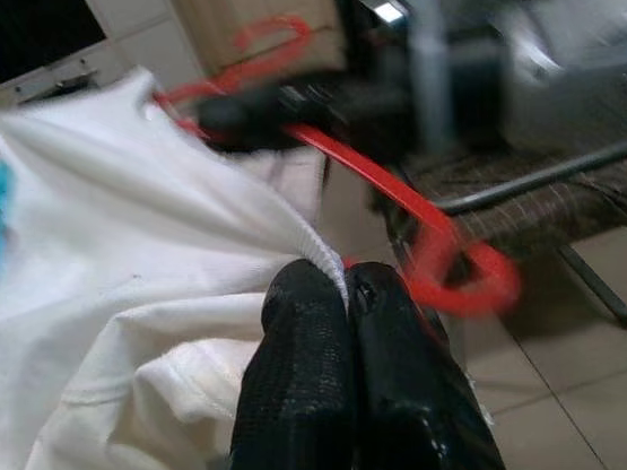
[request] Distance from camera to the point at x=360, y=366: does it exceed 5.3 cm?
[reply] yes
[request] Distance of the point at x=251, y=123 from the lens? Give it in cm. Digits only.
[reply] 18.6
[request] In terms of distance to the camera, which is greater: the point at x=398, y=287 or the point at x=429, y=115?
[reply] point at x=429, y=115
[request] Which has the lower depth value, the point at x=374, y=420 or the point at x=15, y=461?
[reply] point at x=374, y=420
